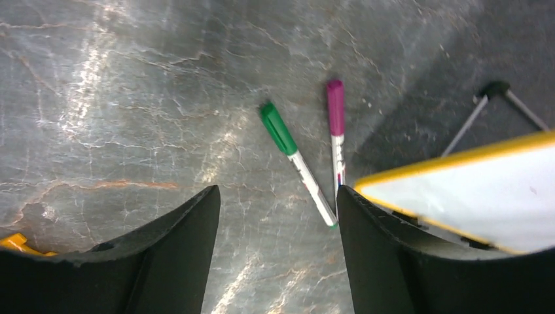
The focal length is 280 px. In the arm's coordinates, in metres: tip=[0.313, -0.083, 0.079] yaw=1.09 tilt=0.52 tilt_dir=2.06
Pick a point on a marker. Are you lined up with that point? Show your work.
Marker: at (272, 121)
Where the gripper would land: (248, 142)
Error right in the picture ≈ 0.015 m
Error up in the picture ≈ 0.018 m
Picture right, in the arm's axes = (cos(yaw), sin(yaw)) = (cos(1.09), sin(1.09)) = (0.462, 0.887)
Picture up, in the arm's axes = (-sin(yaw), cos(yaw)) = (-0.887, 0.462)
Move = error right × picture right + error up × picture up = 0.015 × (0.462, 0.887) + 0.018 × (-0.887, 0.462) = (-0.009, 0.022) m
Target = tip + move = (0.313, -0.083) + (-0.009, 0.022) = (0.304, -0.061) m
Distance to move = √((-0.009)² + 0.022²) = 0.024 m
Lined up (within 0.02 m)? 0.024 ≥ 0.02, so no
